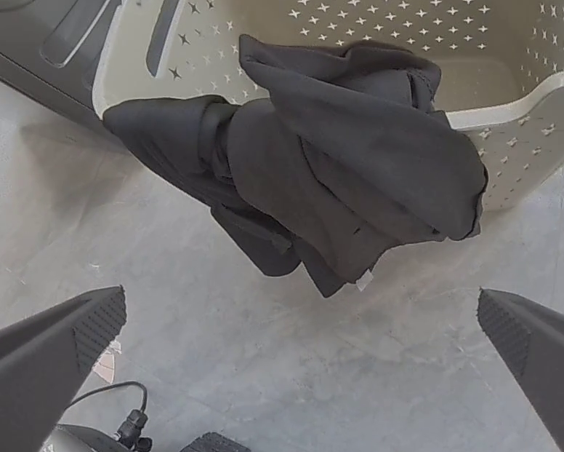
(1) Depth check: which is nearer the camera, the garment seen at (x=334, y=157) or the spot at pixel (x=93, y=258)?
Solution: The garment seen at (x=334, y=157).
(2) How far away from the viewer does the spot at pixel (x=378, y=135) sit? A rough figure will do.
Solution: 0.18m.
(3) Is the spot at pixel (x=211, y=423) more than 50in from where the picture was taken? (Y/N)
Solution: N.
